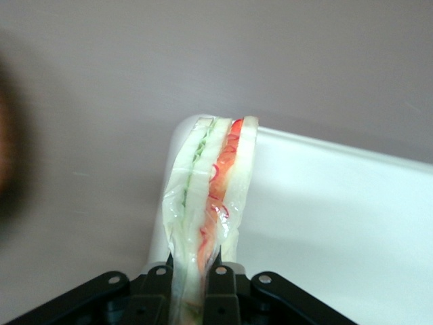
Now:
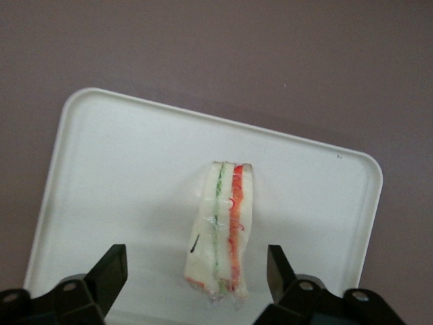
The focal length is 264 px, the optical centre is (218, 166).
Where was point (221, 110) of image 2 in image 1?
[347, 139]
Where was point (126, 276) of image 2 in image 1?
on the gripper
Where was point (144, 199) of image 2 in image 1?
[262, 234]
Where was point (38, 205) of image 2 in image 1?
[154, 238]
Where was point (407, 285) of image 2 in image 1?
out of view
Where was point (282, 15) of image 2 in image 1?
[424, 27]
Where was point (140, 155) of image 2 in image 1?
[259, 187]
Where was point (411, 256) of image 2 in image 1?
out of view
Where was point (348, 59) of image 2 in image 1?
out of view
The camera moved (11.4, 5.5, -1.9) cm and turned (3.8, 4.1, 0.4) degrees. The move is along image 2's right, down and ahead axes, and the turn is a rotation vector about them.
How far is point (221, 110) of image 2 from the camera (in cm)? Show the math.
In image 1: (347, 139)
Lens distortion: small
Corrected for the turn = (347, 139) rotated by (-3.8, -4.1, -0.4) degrees = (324, 156)
Disparity in x = 324 - 221 = 103 px
Pixels from centre = 324 - 218 = 106 px
Depth = (focal length · move right - pixels from centre · move ahead) / disparity = (264 · 11.4 - 106 · (-1.9)) / 103 = (3009.6 - (-201.4)) / 103 = 3211 / 103 = 31.2 cm
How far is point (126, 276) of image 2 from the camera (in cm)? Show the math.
In image 1: it moves with the camera, so can't triangulate
Depth ≈ 15.3 cm
